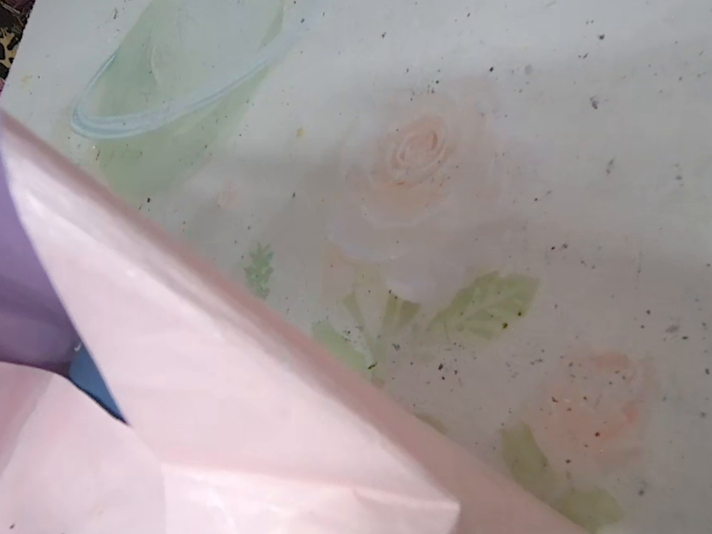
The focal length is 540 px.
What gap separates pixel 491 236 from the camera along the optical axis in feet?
0.814

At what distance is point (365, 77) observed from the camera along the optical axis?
0.333 metres

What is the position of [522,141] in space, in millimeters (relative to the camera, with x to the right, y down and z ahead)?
(78, -52, 256)

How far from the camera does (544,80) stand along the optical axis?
0.860 feet

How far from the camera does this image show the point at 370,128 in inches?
12.45

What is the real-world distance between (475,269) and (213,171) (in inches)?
8.27

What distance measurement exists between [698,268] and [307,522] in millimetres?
174

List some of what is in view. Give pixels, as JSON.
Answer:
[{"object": "navy strip", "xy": [94, 385]}]

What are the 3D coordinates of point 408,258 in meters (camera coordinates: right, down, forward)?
(0.027, -0.002, 0.270)

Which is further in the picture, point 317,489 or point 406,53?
point 406,53

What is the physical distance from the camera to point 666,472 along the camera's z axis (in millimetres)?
173

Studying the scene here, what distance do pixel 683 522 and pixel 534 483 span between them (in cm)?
5.3

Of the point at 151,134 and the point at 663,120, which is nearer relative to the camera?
the point at 663,120

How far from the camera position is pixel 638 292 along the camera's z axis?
0.201 m

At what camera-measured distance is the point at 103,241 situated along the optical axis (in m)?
0.097

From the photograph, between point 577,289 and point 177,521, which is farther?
point 577,289

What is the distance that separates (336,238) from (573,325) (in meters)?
0.137

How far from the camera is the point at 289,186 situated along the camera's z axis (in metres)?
0.338
